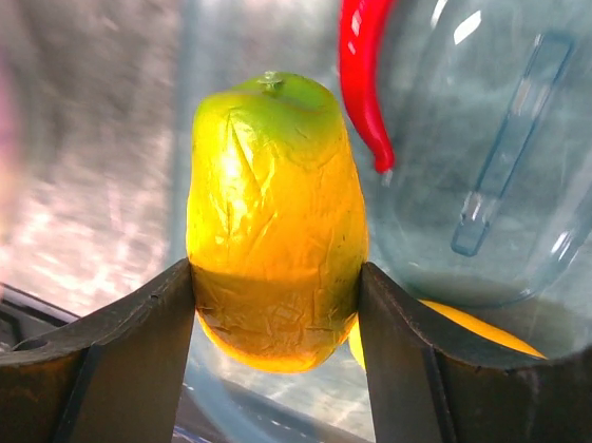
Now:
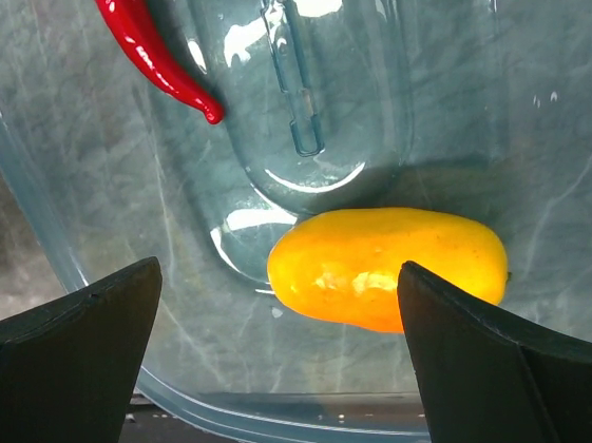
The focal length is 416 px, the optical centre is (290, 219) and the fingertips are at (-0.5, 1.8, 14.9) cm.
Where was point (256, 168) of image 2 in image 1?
[387, 224]
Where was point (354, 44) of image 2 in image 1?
[561, 180]
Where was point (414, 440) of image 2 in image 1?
out of view
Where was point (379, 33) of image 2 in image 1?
[589, 184]
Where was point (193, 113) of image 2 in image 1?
[361, 148]
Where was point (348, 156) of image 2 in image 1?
[484, 263]
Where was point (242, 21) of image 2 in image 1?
[468, 96]
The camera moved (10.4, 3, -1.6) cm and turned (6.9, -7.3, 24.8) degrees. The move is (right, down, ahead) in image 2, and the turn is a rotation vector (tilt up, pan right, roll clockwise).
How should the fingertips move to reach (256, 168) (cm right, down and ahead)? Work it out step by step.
Match in image 1: (387, 224)
Lens distortion: small
With the camera's turn undone = (387, 224) rotated by (-6.9, 7.3, -24.8) degrees = (447, 219)
Parallax in x = 447 - 256 = 191 px
Pixels from centre = 447 - 290 = 157 px
Depth = (focal length * move right - pixels from centre * move ahead) / parallax = (416 * 10.4 - 157 * (-1.6)) / 191 = (4326.4 - (-251.2)) / 191 = 4577.6 / 191 = 24.0 cm
Right of the camera = (x - centre x) * depth / focal length = (256 - 290) * 24.0 / 416 = -2.0 cm
Down from the camera = (y - centre y) * depth / focal length = (168 - 219) * 24.0 / 416 = -2.9 cm
From the fingertips = (right, down, depth) - fingertips = (-2.0, -2.9, 24.0) - (-0.5, 1.8, 14.9) = (-1.5, -4.7, 9.1) cm
Is that point where the fingertips would close? no
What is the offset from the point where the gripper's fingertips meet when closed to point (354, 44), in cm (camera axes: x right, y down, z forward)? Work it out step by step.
Match in image 1: (561, 180)
Lens distortion: small
With the camera's turn undone = (561, 180) rotated by (-6.9, 7.3, -24.8) degrees = (600, 98)
Parallax in x = 600 - 354 = 246 px
Pixels from centre = 600 - 290 = 310 px
Depth = (focal length * move right - pixels from centre * move ahead) / parallax = (416 * 10.4 - 310 * (-1.6)) / 246 = (4326.4 - (-496)) / 246 = 4822.4 / 246 = 19.6 cm
Right of the camera = (x - centre x) * depth / focal length = (354 - 290) * 19.6 / 416 = 3.0 cm
Down from the camera = (y - centre y) * depth / focal length = (44 - 219) * 19.6 / 416 = -8.2 cm
From the fingertips = (right, down, depth) - fingertips = (3.0, -8.2, 19.6) - (-0.5, 1.8, 14.9) = (3.5, -10.0, 4.7) cm
Is that point where the fingertips would close? no
